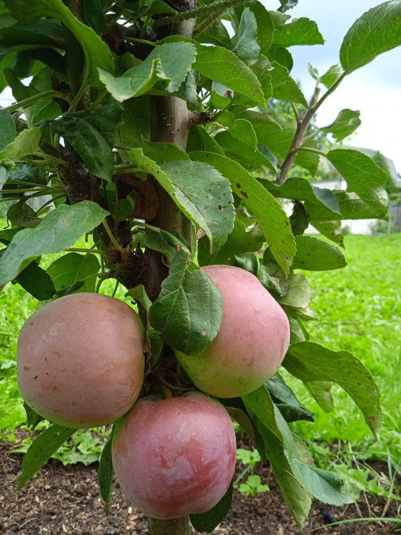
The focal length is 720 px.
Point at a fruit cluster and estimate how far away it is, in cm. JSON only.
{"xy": [156, 426], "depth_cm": 45.3}
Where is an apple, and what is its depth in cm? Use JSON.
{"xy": [81, 360], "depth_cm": 43.1}
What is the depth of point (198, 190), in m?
0.43
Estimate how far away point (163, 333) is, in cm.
44.0
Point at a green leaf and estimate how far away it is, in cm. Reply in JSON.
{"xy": [256, 206], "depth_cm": 47.3}
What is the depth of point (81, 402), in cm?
43.3
